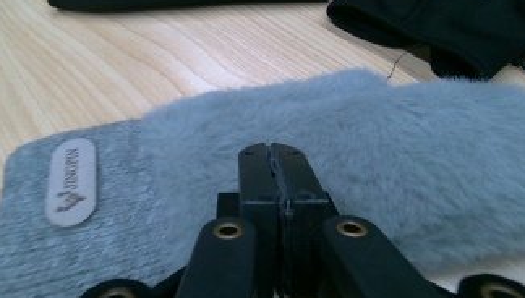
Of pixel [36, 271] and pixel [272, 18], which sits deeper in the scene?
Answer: I'd go with pixel [272, 18].
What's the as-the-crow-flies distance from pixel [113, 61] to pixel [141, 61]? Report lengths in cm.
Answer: Around 1.7 cm, point to point.
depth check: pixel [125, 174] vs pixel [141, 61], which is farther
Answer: It's pixel [141, 61].
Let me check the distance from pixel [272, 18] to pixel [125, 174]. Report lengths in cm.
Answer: Around 14.0 cm, point to point.
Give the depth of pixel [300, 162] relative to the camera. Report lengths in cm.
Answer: Close to 9.4 cm.
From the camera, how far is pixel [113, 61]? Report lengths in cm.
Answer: 19.7 cm from the camera.
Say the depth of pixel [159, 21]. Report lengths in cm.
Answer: Roughly 21.2 cm from the viewpoint.
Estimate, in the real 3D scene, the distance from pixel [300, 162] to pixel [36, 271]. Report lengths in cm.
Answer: Looks like 8.8 cm.
